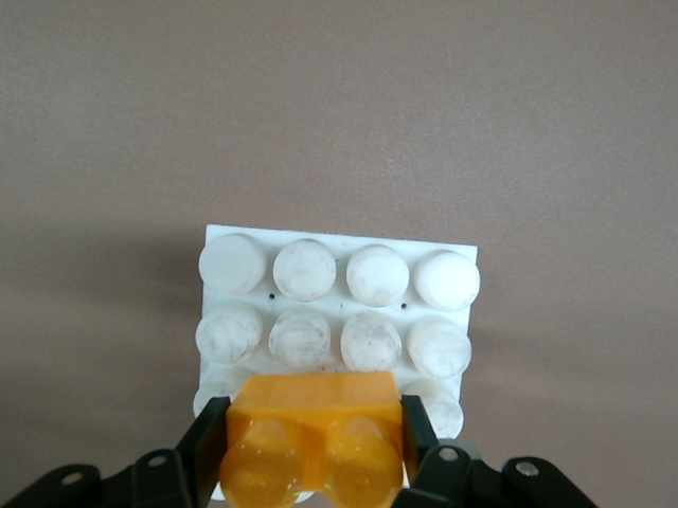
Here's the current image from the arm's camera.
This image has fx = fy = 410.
[INFO] farther of the spot at pixel (594, 159) and the yellow block at pixel (315, 438): spot at pixel (594, 159)
[INFO] the spot at pixel (578, 381) range from camera (millimeters): 208
[INFO] the spot at pixel (552, 352) depth value (millimeters): 206
[INFO] d(the spot at pixel (15, 186), the yellow block at pixel (315, 438)) (millimeters): 179
[INFO] camera-to-spot at pixel (15, 186) distance (millimeters): 189
[INFO] camera range to the spot at pixel (370, 305) (millimeters): 182
[INFO] sensor-to-spot at pixel (83, 69) distance (millimeters): 185
[INFO] the spot at pixel (19, 214) depth (millimeters): 191
